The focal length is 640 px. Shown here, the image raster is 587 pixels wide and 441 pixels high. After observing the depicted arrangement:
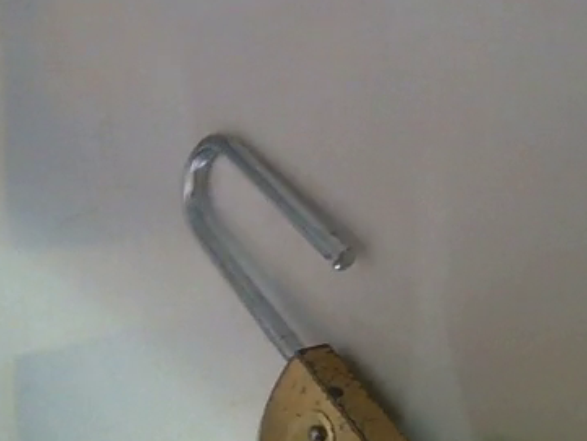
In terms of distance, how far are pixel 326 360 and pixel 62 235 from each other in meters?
0.142

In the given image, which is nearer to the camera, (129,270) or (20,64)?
(129,270)

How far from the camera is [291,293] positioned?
4.85 inches

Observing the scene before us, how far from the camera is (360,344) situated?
0.109 meters

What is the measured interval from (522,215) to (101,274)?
146mm

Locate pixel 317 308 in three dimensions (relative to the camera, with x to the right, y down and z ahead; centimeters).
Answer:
(0.5, 1.6, 11.8)

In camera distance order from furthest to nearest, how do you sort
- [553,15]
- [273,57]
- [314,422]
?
[273,57] > [314,422] > [553,15]

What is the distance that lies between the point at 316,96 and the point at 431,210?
0.105 feet

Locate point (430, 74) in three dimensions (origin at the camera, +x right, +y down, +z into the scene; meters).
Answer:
(0.020, -0.021, 0.092)

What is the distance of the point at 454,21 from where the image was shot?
88 millimetres

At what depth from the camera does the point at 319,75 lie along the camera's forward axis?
11.2 centimetres

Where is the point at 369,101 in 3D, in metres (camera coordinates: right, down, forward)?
(0.012, -0.019, 0.103)

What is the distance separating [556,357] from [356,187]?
0.140 ft

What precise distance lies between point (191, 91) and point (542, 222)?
3.55 inches

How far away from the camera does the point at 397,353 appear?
103mm

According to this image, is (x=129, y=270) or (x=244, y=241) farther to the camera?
(x=129, y=270)

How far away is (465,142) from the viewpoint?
88 millimetres

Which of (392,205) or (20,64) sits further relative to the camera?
(20,64)

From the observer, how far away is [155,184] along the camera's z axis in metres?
0.164

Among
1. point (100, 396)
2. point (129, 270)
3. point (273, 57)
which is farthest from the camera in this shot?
point (100, 396)

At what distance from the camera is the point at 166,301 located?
0.165 metres

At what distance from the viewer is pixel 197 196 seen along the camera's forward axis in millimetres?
148

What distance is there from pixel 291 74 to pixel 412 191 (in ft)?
0.116
